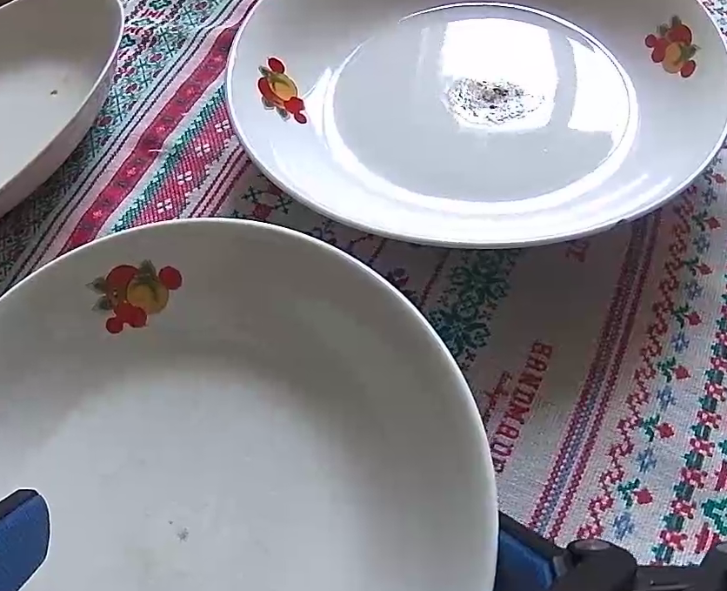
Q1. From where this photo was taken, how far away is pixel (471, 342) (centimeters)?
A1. 19.2 centimeters

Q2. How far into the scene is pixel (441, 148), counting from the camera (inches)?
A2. 9.1 inches

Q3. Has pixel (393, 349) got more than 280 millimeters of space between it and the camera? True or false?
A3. False

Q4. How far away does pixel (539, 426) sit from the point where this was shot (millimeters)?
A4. 174 millimeters

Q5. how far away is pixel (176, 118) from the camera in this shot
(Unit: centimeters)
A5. 27.0 centimeters

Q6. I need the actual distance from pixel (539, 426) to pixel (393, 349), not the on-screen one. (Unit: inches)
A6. 2.3 inches

